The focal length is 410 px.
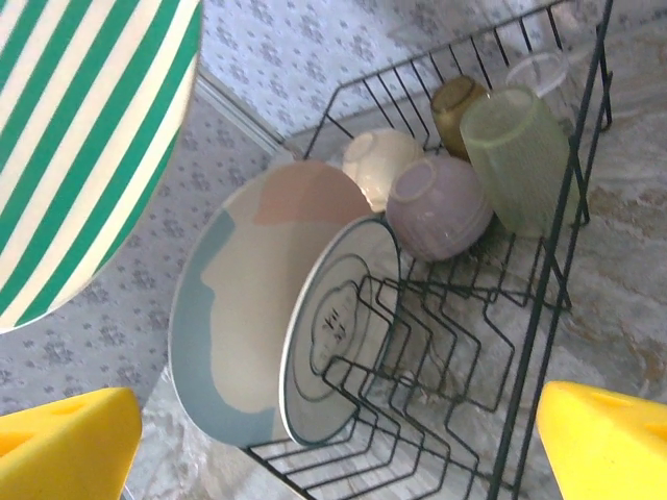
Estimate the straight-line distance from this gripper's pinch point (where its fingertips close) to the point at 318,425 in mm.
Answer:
274

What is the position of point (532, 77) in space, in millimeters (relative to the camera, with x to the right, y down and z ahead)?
(174, -152, 355)

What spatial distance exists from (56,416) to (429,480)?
1.111ft

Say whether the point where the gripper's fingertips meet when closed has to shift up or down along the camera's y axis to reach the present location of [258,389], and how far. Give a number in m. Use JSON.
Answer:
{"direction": "down", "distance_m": 0.078}

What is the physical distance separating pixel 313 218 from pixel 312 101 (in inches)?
20.41

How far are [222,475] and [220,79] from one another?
2.399 ft

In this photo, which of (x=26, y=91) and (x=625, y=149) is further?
(x=625, y=149)

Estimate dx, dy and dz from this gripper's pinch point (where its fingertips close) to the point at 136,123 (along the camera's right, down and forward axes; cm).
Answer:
(-7.6, -8.3, 5.8)

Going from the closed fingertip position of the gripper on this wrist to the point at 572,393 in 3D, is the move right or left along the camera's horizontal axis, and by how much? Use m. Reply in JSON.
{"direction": "right", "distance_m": 0.048}

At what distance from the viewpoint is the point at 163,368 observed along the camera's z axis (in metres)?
0.814

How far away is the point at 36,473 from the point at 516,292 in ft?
1.183

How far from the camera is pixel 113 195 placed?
0.506 ft

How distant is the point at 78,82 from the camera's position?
15.8 cm

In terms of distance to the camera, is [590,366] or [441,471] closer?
[590,366]

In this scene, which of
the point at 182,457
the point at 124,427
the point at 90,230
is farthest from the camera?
the point at 182,457

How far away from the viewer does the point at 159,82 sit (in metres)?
0.148

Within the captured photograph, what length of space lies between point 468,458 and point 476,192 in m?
0.233

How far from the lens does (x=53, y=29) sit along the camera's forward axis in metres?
0.160

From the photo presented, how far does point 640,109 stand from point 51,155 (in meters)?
0.467

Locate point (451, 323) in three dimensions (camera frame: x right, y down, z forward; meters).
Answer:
(0.116, 0.072, 0.403)

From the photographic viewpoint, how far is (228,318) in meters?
0.298

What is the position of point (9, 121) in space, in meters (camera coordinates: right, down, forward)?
(-0.134, -0.053, 0.167)

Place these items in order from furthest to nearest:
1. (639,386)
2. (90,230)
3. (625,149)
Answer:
(625,149)
(639,386)
(90,230)

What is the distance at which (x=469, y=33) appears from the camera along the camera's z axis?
1.766 ft

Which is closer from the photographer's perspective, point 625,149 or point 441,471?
point 441,471

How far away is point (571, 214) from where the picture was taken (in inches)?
13.60

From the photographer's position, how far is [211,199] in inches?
34.55
